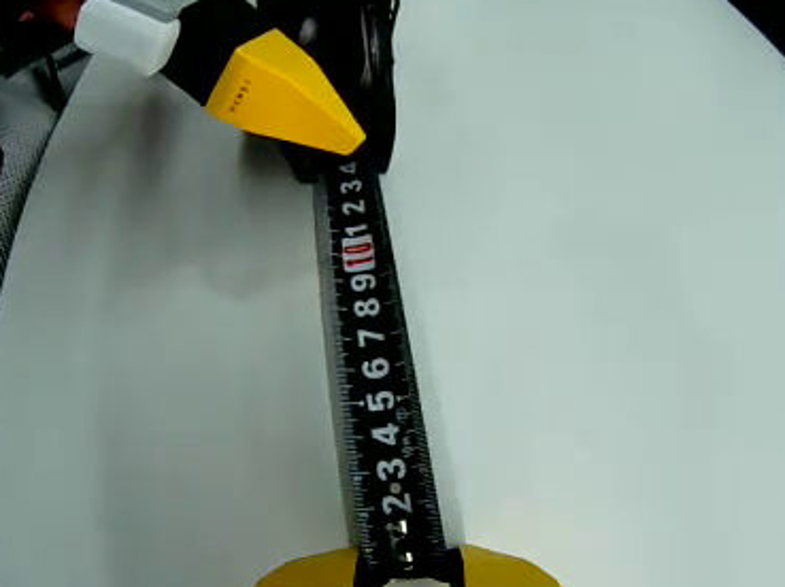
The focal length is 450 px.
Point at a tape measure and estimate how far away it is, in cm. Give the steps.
Location: (383, 441)
Opposite edges: (332, 378), (412, 364)
Span in pixels = √((412 − 332)² + (378 − 364)²) = 81 px
True span ≈ 2.3 cm
Depth = focal length × true span / span in pixels = 450 × 2.3 / 81 = 12.8 cm
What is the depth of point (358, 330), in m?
0.13
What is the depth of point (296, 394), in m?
0.14
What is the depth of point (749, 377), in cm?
14.4
